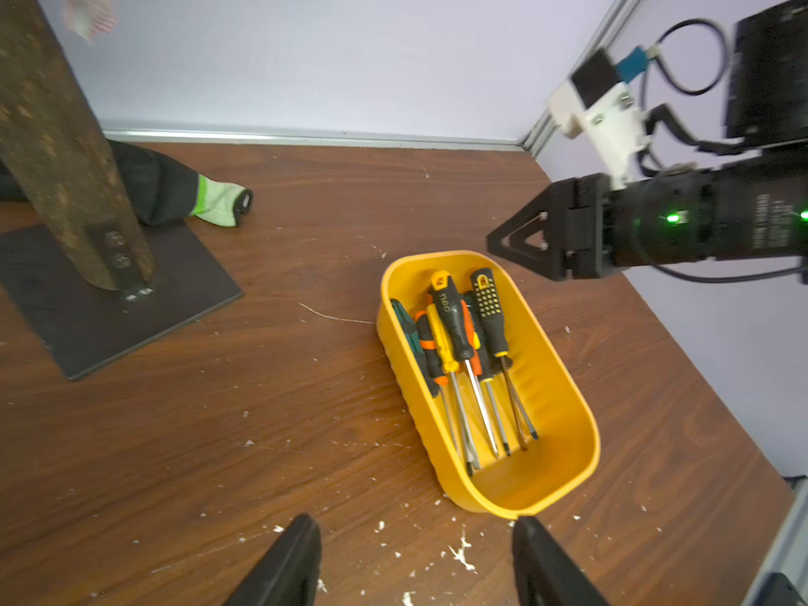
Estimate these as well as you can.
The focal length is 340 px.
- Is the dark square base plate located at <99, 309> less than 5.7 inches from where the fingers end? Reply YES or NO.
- NO
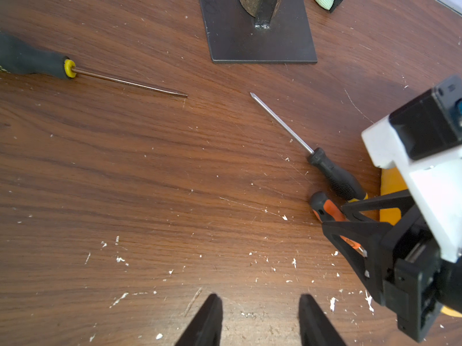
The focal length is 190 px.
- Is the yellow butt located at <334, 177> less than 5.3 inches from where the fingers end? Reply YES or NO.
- NO
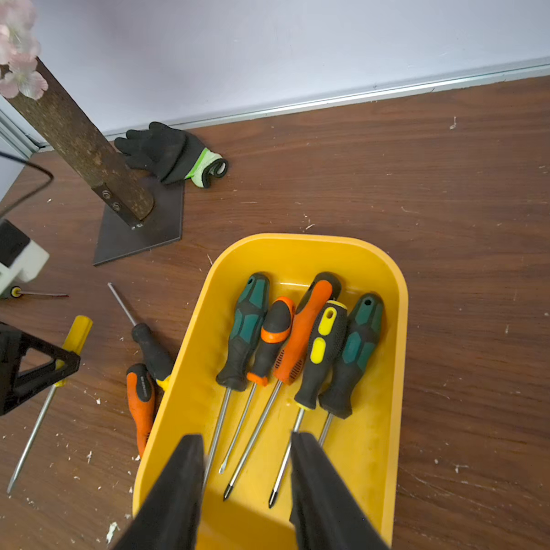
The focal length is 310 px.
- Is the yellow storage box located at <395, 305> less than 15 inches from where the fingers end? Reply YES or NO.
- YES
